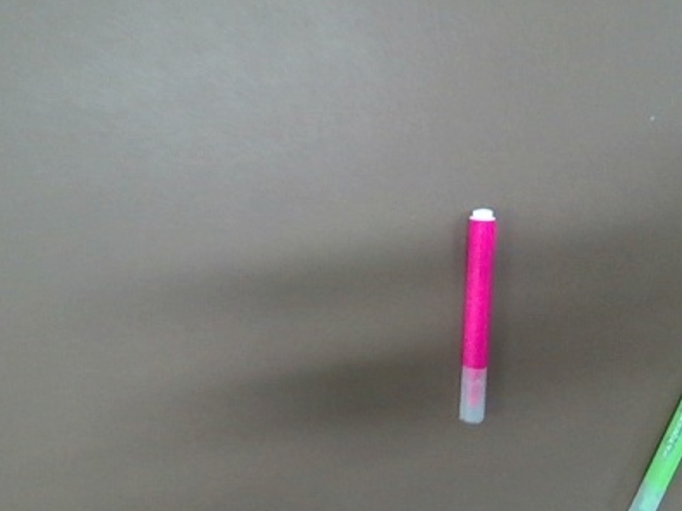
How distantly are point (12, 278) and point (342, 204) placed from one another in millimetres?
197

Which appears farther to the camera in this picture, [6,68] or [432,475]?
[432,475]

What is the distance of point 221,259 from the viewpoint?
398mm

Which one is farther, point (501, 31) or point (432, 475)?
point (432, 475)

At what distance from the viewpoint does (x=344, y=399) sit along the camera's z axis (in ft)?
1.373

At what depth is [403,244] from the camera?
15.85 inches

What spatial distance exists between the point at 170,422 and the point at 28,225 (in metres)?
0.144

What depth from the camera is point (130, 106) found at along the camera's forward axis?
0.380 metres

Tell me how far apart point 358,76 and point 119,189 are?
15.0 centimetres

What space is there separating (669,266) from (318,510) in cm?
27.1

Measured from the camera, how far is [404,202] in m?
0.398

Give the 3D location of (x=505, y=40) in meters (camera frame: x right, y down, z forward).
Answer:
(0.093, -0.122, 0.385)

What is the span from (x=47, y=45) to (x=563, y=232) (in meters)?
0.314

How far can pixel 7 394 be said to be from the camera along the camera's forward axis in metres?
0.403

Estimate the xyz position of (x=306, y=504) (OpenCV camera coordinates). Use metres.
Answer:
(-0.022, 0.162, 0.426)

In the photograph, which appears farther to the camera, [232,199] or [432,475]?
[432,475]

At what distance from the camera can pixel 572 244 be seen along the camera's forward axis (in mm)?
408

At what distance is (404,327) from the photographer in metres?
0.413

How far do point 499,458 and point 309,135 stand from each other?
0.787 feet

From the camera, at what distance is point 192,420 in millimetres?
414

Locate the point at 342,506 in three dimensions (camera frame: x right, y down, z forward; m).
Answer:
(0.001, 0.164, 0.428)
